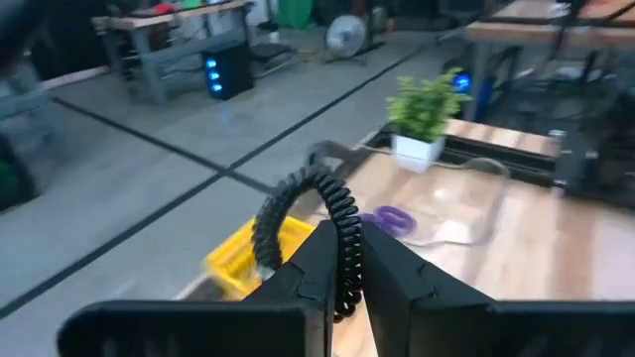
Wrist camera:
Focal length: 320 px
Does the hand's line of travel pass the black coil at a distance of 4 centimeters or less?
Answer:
Yep
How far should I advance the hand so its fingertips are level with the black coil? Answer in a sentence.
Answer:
The black coil is 1.6 centimeters ahead.
